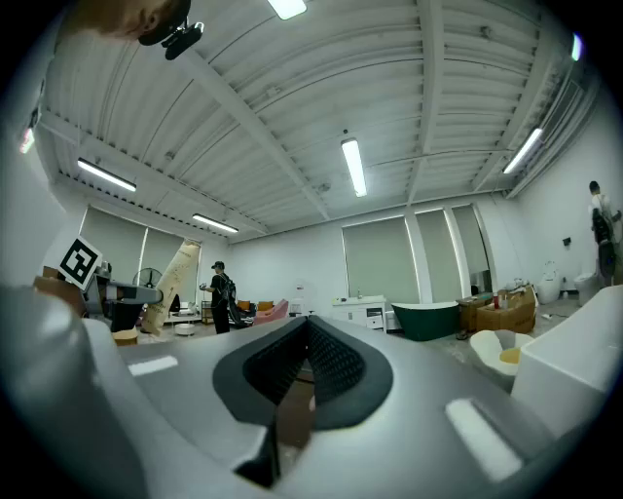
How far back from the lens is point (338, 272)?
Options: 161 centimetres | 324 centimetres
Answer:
324 centimetres
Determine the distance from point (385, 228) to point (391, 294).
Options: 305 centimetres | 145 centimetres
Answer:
145 centimetres
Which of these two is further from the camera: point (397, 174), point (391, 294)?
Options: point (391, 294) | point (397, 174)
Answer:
point (391, 294)
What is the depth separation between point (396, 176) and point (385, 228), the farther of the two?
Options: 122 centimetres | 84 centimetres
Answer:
84 centimetres
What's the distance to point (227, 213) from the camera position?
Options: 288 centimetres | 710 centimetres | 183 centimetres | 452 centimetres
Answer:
288 centimetres
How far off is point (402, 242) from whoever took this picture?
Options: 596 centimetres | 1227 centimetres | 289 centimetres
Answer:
289 centimetres
